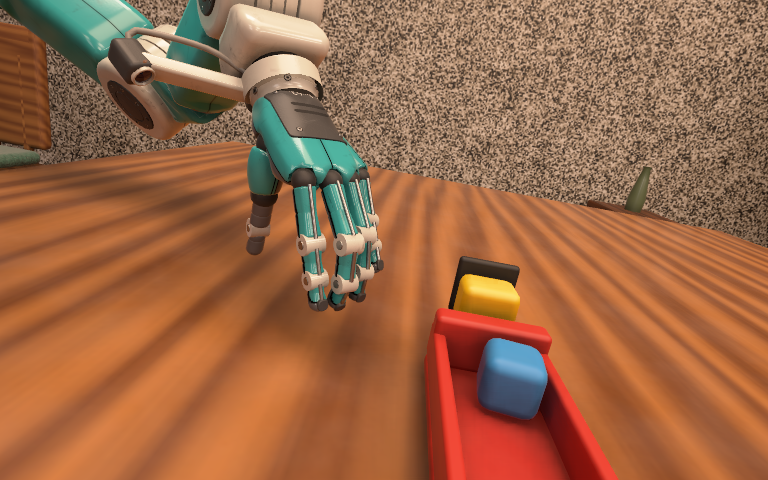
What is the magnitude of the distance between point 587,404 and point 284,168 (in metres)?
0.19

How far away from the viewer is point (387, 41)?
1.91 metres

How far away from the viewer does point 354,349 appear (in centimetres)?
22.1

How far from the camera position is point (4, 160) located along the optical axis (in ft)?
4.59

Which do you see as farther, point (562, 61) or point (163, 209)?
point (562, 61)

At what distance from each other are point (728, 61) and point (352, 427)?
2.43 metres

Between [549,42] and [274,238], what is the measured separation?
1.93 metres

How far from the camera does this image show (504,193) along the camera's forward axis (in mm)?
914

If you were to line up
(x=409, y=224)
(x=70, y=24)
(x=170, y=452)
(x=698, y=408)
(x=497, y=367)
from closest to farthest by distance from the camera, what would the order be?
(x=170, y=452)
(x=497, y=367)
(x=698, y=408)
(x=70, y=24)
(x=409, y=224)

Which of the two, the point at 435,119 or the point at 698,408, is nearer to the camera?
the point at 698,408

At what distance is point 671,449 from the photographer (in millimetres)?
188

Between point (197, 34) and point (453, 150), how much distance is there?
72.54 inches

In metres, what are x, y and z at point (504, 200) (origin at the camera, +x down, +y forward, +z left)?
(-0.078, 0.817, -0.237)

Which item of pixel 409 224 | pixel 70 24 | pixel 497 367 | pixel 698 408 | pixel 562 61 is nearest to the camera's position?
pixel 497 367

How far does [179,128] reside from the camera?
0.40 m

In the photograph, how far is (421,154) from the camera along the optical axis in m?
2.04

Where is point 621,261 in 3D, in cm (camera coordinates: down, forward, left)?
(2.6, 50.9, -29.0)

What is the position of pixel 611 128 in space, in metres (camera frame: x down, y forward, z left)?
(-0.523, 1.949, -1.066)

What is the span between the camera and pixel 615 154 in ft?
6.50

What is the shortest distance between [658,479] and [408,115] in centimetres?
195.3

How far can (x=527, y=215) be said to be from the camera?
701mm

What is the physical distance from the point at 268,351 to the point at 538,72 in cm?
203.4

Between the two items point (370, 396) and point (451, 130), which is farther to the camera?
point (451, 130)
